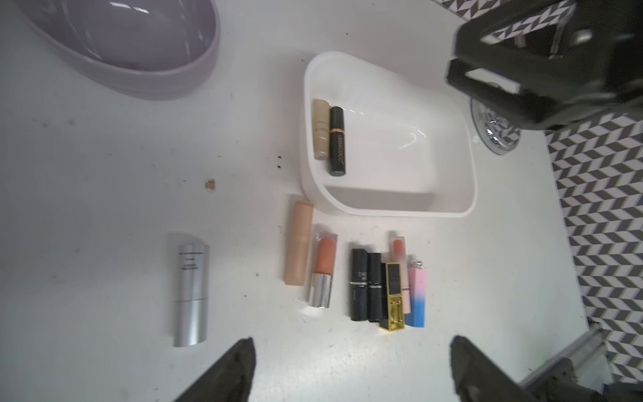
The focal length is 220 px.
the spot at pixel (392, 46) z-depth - 395 millimeters
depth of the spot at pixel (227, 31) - 260 millimeters
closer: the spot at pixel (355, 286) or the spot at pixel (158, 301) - the spot at pixel (158, 301)
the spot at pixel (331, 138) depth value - 286 millimeters
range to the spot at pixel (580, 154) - 601 millimeters
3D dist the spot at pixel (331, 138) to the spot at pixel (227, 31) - 164 millimeters
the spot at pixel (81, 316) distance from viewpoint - 172 millimeters
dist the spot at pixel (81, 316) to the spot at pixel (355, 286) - 237 millimeters
